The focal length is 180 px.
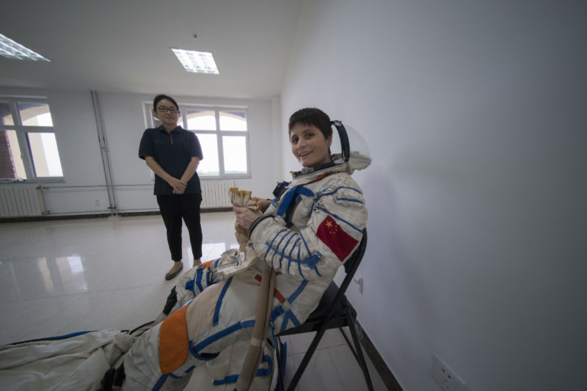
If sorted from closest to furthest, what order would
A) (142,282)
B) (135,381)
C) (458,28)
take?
1. (458,28)
2. (135,381)
3. (142,282)

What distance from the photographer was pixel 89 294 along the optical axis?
1559mm

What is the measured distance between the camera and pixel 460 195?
21.0 inches

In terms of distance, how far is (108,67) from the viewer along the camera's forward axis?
9.82ft

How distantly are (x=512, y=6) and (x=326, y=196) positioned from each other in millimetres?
616

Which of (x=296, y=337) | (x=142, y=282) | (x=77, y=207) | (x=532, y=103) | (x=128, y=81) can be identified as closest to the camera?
(x=532, y=103)

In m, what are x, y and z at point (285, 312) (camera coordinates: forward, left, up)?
(0.63, 0.03, -0.42)

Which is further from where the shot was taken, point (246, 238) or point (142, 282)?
point (142, 282)

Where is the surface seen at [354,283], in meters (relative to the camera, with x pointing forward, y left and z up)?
(1.16, -0.40, -0.58)

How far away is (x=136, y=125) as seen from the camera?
4.04m

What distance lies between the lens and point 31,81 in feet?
11.6

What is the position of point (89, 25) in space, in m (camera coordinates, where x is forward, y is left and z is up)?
(2.19, 2.54, 2.12)

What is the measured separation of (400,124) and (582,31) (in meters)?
0.42

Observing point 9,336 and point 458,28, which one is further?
point 9,336

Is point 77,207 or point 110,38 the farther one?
point 77,207

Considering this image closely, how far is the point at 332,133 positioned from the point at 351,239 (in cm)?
51

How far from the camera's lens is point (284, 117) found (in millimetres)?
3480

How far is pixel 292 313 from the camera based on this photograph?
2.06ft

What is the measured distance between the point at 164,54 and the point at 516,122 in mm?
3904

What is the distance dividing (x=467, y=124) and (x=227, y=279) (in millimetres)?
980

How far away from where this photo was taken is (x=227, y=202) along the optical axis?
14.1ft

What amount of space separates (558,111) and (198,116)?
538 cm

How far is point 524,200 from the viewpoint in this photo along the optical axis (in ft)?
1.33
